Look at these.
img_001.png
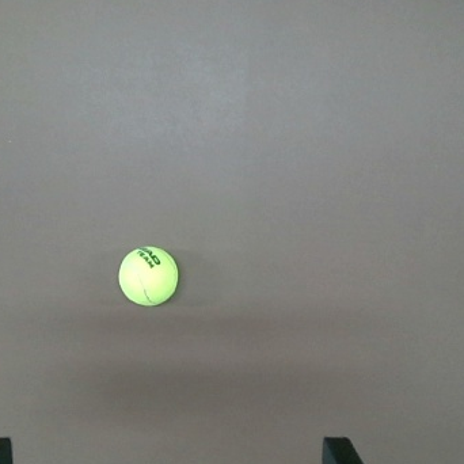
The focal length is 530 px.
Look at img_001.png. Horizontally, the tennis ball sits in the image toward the left.
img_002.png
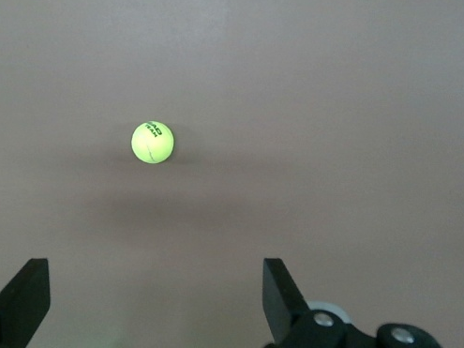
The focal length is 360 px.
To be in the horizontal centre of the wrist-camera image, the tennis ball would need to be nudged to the right.
